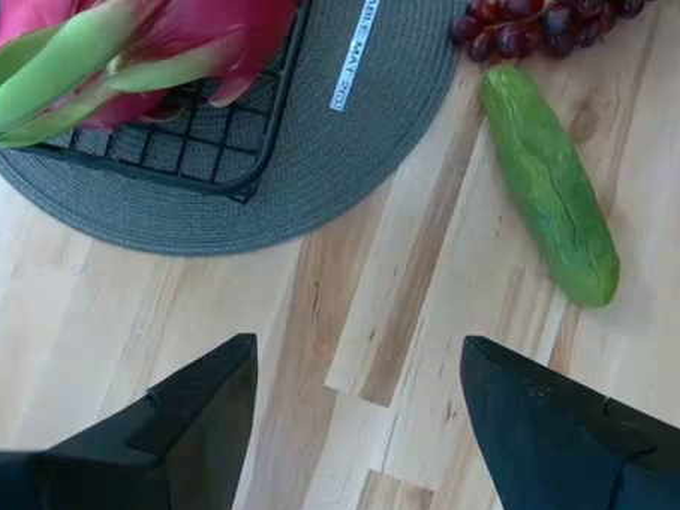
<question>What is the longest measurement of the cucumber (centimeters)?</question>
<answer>16.0cm</answer>
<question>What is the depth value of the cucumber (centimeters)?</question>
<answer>28.4cm</answer>
